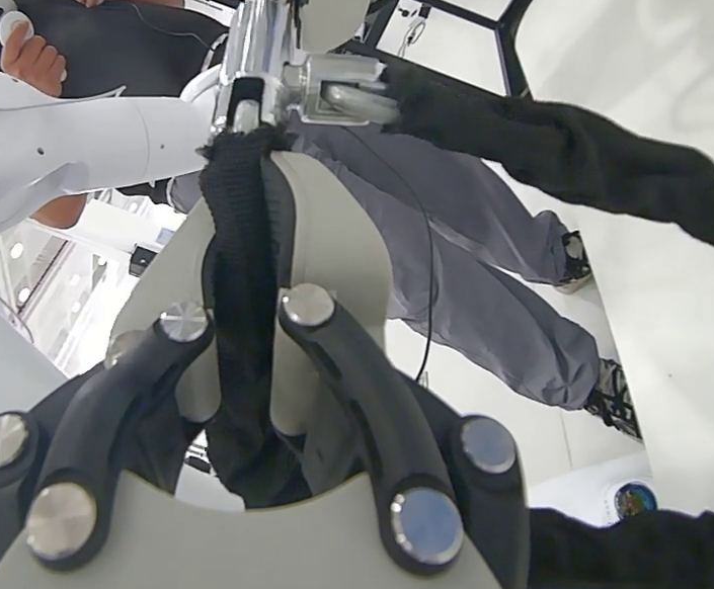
> which one is more distant the spot at (x=500, y=206) or the spot at (x=57, y=288)
Tell me briefly.
Looks like the spot at (x=57, y=288).
> What is the distance between the camera and the spot at (x=633, y=25)? Tell me briefly.
Somewhere near 42.4 cm.
> State how much farther from the camera the spot at (x=52, y=142) is than the spot at (x=252, y=255). Answer in a sentence.
I'd say 23.8 cm.
> Which is closest to the camera between the spot at (x=461, y=208) and the spot at (x=663, y=50)? Tell me briefly.
Looks like the spot at (x=663, y=50).
> What's the as-the-crow-flies distance from the spot at (x=52, y=142) to the spot at (x=57, y=288)? Answer in a sentence.
That's roughly 473.3 cm.
> Please determine how far apart the spot at (x=500, y=206) and the spot at (x=252, y=255) are. Tell me briefly.
Straight line: 107.5 cm.
> The spot at (x=633, y=25) is how far from the spot at (x=663, y=50)? Tell me briefly.
Roughly 5.7 cm.
